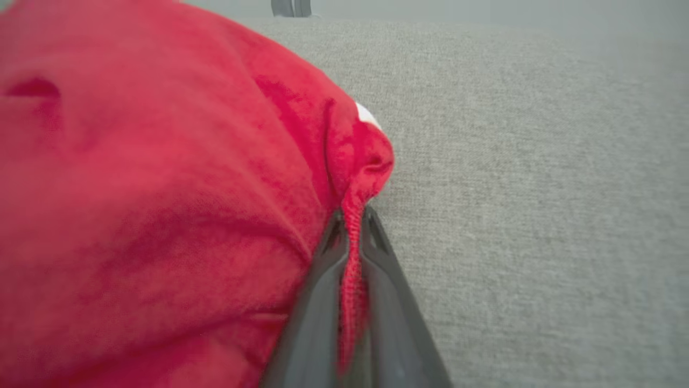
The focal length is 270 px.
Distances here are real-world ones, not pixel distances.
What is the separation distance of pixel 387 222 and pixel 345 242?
2.1 centimetres

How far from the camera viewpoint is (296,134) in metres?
0.10

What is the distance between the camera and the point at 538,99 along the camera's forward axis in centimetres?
13.5

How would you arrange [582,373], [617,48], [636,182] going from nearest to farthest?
[582,373] < [636,182] < [617,48]

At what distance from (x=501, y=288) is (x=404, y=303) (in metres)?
0.04

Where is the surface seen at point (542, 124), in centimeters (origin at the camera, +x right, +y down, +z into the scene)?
(9.4, -3.2, 12.4)

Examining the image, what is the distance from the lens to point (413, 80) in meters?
0.15

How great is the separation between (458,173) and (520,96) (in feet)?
0.22

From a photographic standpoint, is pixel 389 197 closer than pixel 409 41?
Yes

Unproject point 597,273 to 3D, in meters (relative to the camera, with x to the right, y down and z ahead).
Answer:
(0.083, 0.027, 0.085)

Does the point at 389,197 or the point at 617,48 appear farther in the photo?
the point at 617,48

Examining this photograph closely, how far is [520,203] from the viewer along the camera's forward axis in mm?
100

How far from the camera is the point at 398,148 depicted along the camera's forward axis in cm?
11.7

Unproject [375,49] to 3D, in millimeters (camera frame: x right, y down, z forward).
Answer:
(20, -91, 169)

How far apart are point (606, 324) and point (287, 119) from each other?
0.12 meters

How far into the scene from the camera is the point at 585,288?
82 millimetres

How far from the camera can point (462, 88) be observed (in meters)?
0.14

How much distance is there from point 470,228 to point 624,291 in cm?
5.0

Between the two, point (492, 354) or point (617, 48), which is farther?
point (617, 48)

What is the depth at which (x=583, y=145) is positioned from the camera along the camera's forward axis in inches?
4.57

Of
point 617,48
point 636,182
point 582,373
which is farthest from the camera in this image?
point 617,48

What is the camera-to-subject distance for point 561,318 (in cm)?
7.8

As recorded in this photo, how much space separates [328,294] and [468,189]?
0.07m
